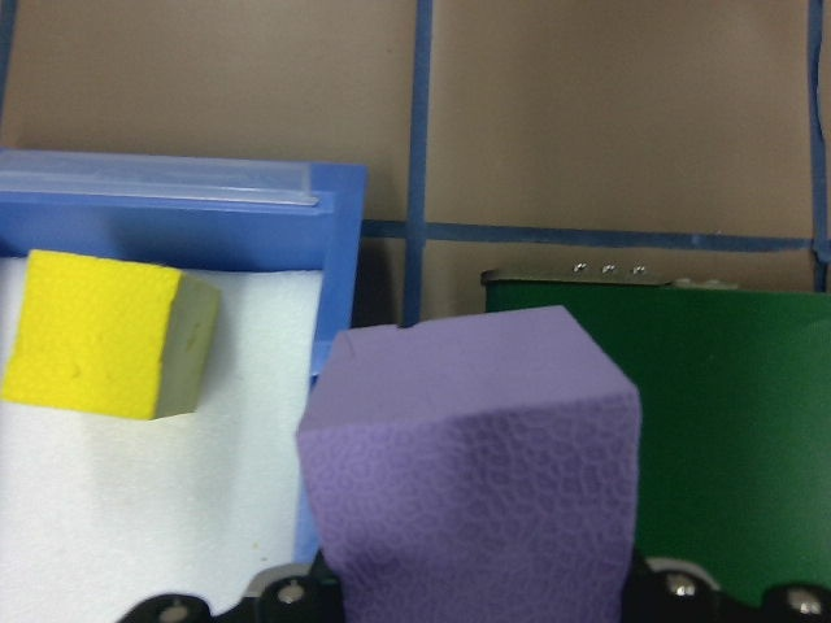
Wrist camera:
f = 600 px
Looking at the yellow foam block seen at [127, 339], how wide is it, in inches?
3 inches or so.
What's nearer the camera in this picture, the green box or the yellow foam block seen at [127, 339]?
Looks like the yellow foam block.
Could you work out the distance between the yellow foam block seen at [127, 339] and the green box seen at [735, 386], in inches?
10 inches
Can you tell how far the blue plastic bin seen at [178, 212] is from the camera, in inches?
11 inches from the camera.
